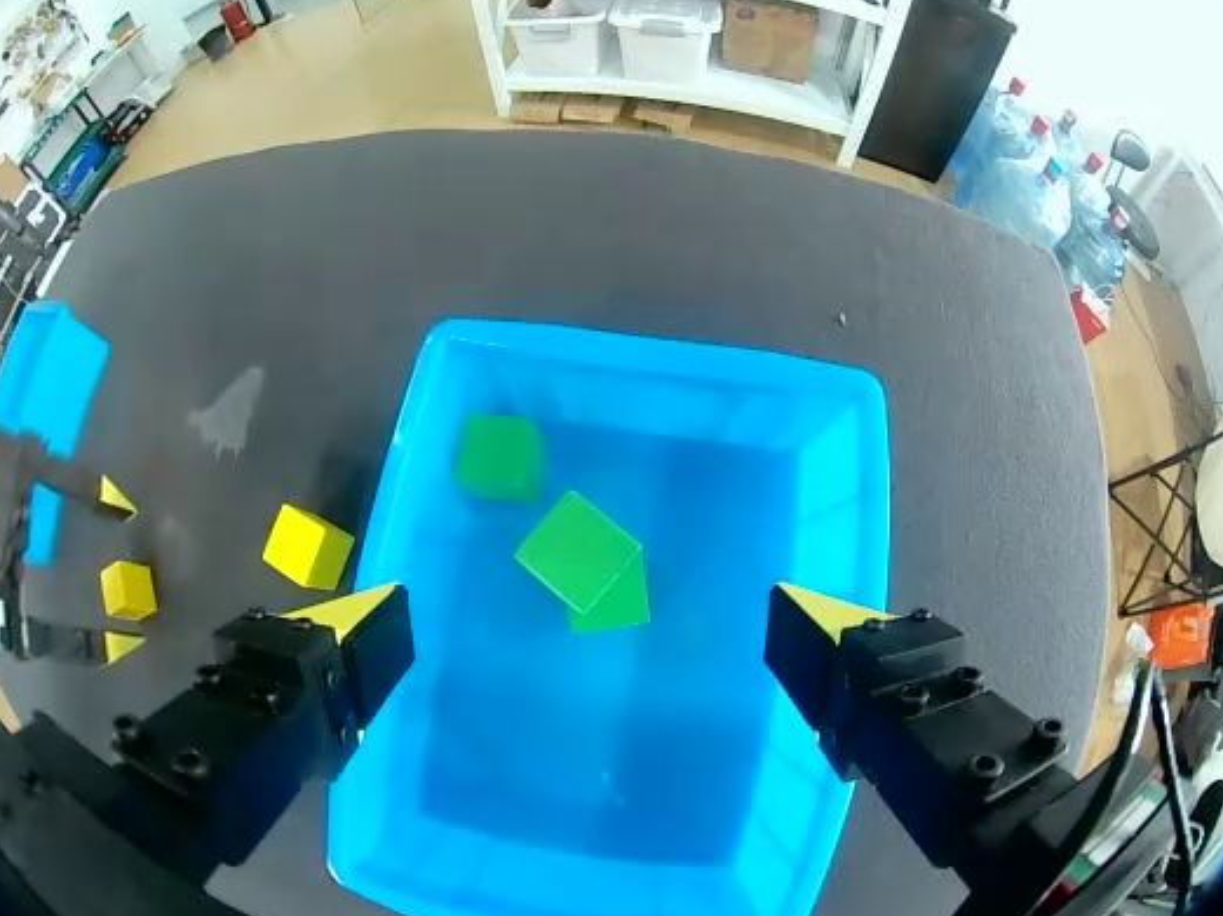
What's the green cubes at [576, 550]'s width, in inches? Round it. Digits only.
1

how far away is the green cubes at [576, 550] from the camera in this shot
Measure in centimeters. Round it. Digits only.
15

